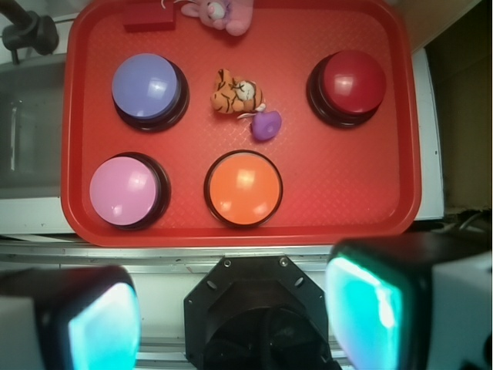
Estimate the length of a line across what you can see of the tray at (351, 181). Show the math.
Real span ≈ 40.5 cm
Edges: (63, 123), (417, 123)
Span in pixels = 417 - 63 = 354 px
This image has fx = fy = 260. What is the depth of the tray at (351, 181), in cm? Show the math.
Depth = focal length * real span / span in pixels = 260 * 40.5 / 354 = 29.7 cm
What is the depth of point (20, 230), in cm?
28.8
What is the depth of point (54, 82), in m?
0.294
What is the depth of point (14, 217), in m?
0.289
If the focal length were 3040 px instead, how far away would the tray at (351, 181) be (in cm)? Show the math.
Depth = focal length * real span / span in pixels = 3040 * 40.5 / 354 = 347.8 cm
